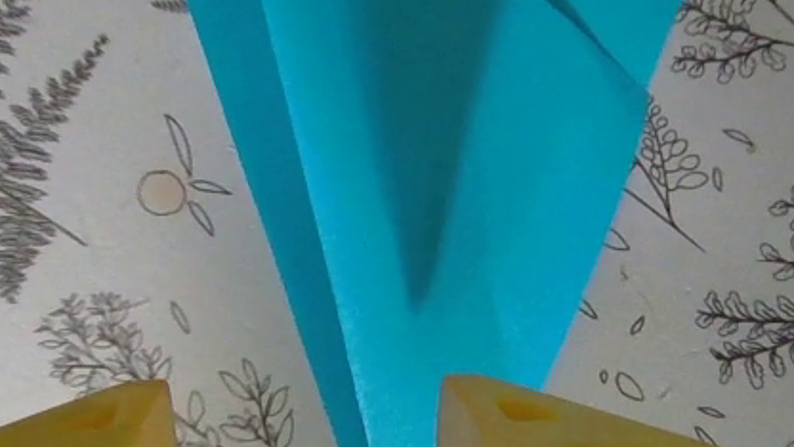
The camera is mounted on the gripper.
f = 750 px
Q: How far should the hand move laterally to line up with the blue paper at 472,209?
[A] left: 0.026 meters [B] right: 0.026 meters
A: [B]
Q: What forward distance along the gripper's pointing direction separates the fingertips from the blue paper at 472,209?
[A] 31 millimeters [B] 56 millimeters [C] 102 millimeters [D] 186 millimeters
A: [A]
